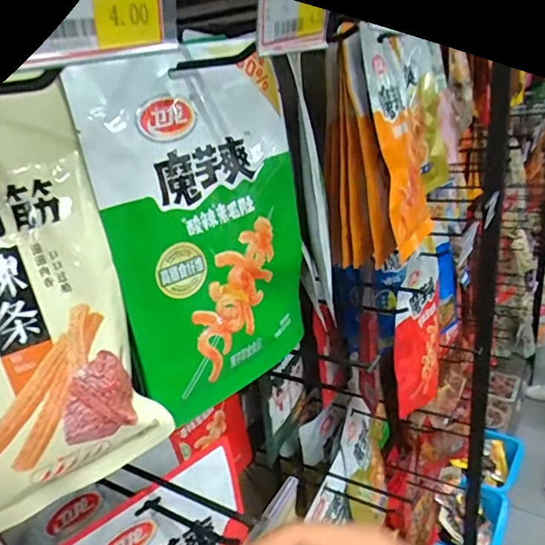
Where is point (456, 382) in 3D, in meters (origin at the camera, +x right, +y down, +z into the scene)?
(0.456, 0.274, 1.286)

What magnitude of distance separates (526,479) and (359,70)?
5.017 feet

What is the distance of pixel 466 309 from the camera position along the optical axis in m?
1.27

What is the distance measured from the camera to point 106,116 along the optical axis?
0.30m

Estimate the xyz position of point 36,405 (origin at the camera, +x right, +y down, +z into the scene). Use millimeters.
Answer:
(-138, 78, 302)

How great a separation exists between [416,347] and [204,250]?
528 millimetres

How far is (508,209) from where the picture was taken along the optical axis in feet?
5.05

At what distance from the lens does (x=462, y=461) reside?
1.45m

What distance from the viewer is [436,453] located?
4.693 feet

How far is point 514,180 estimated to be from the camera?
66.47 inches

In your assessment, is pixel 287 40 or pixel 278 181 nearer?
pixel 287 40

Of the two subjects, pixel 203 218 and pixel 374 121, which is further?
pixel 374 121

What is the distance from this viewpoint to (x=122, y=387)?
331 mm

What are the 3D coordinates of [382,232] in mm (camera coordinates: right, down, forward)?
(123, -44, 576)

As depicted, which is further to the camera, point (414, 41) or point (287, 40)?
point (414, 41)

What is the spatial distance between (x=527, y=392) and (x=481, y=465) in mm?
522

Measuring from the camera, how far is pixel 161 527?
1.418 feet

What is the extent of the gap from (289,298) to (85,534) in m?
0.24

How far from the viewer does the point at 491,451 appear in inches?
61.83

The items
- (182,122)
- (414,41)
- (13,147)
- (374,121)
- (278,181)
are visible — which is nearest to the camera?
(13,147)

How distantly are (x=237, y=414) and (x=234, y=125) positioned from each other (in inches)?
18.42

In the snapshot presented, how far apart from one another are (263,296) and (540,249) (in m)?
2.04

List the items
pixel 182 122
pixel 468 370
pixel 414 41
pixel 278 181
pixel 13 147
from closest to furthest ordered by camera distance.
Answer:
pixel 13 147
pixel 182 122
pixel 278 181
pixel 414 41
pixel 468 370
